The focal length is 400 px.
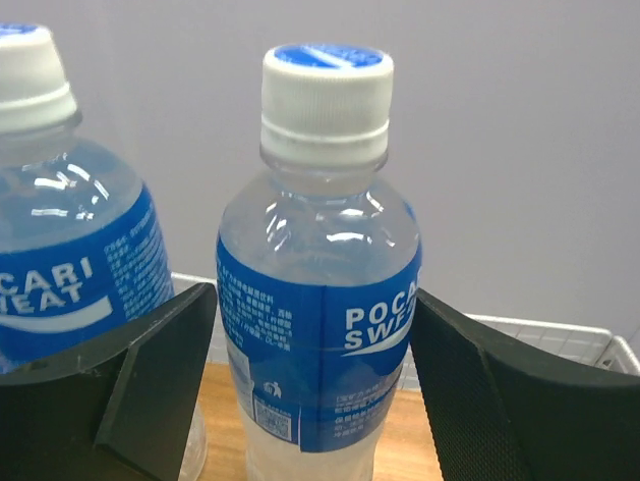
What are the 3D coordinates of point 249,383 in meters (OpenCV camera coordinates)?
(-0.022, 0.044, 0.122)

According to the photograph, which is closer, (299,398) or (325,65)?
(325,65)

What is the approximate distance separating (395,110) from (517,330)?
0.837 feet

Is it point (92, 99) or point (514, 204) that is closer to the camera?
point (92, 99)

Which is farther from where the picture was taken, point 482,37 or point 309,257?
point 482,37

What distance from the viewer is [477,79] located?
377 mm

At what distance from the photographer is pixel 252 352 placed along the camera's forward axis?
11.3cm

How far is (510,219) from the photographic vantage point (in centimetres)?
47.1

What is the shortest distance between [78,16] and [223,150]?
16.2 cm

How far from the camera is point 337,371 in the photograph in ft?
0.354

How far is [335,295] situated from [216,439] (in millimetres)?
173

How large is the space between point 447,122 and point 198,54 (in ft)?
0.803

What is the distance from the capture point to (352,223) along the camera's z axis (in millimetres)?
100

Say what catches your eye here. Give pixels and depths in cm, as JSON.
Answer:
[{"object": "upright bottle", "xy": [316, 303], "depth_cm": 9.7}]

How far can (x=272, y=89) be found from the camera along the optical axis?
0.288 feet

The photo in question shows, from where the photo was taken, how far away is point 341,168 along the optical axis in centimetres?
9.3

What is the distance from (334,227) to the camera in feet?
0.325

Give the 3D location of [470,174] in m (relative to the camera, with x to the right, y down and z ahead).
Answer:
(0.162, -0.071, 0.434)
